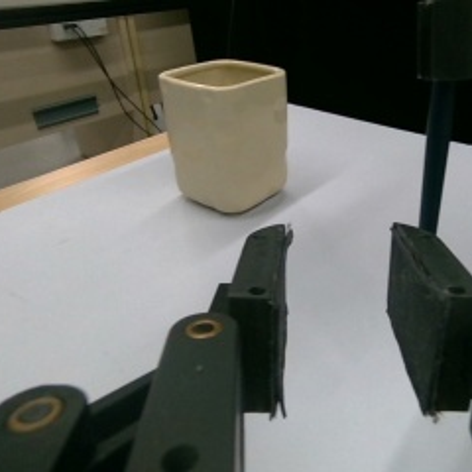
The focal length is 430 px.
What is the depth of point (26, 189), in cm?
43.7
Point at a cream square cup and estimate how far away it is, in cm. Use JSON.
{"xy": [223, 95], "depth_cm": 29.9}
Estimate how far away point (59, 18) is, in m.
1.00
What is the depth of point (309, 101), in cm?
123.5
